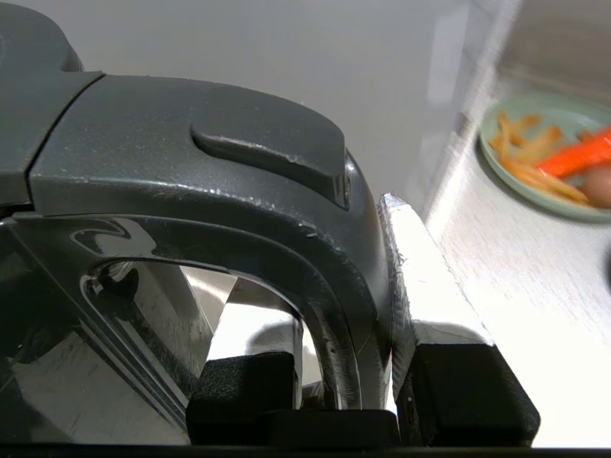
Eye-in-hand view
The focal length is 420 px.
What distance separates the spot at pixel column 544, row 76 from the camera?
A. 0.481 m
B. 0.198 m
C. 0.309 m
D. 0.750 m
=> A
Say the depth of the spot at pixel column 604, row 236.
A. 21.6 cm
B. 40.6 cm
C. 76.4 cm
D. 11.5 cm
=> B
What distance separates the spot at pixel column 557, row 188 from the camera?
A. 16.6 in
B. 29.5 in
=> A
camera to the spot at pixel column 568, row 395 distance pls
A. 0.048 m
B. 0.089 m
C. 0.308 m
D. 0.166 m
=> C
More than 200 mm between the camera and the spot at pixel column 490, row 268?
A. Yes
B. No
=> A
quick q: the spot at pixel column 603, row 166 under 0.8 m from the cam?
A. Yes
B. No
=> A
